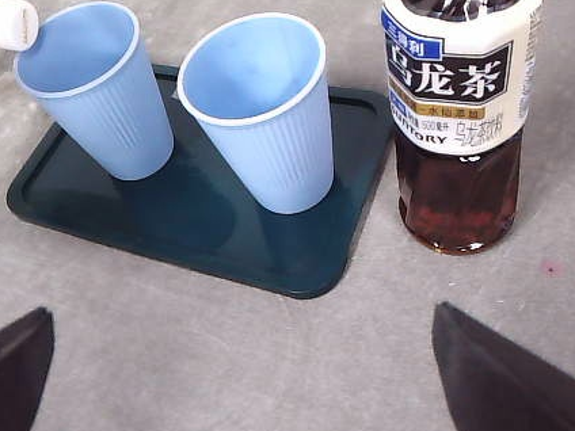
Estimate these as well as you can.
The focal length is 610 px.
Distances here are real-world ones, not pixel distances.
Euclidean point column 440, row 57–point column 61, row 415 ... 28.9 cm.
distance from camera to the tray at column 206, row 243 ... 39.9 cm.
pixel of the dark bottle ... column 461, row 86
